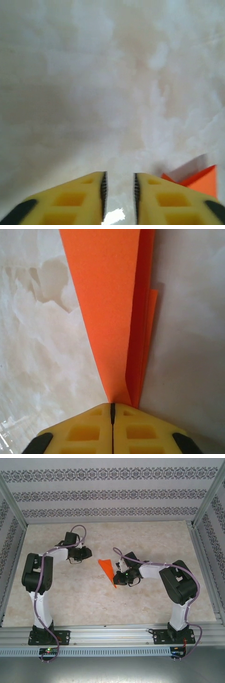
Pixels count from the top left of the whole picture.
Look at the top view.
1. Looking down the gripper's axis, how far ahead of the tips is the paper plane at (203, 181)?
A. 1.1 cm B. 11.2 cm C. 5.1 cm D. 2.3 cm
C.
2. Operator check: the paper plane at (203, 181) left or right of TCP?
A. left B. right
B.
